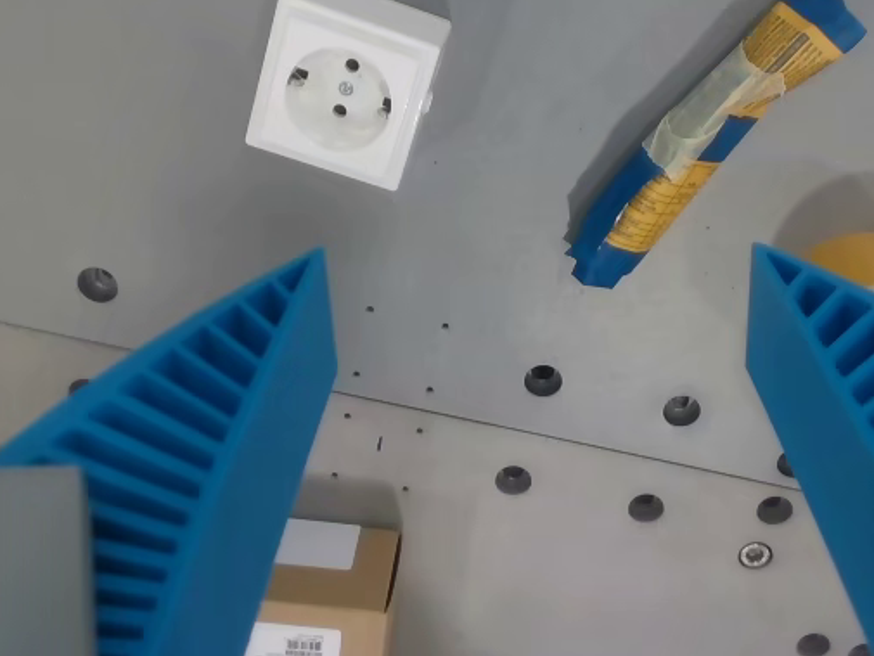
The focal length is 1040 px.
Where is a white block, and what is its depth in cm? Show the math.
Pixel: (352, 54)
Edges: (266, 54), (427, 106)
Apparent span = sqrt((427 - 266)^2 + (106 - 54)^2) = 169 px
True span: about 6.3 cm
Depth = focal length * true span / apparent span = 1040 * 6.3 / 169 = 38.8 cm
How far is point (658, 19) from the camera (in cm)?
43.3
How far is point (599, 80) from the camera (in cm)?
44.4
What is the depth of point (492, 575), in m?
0.561
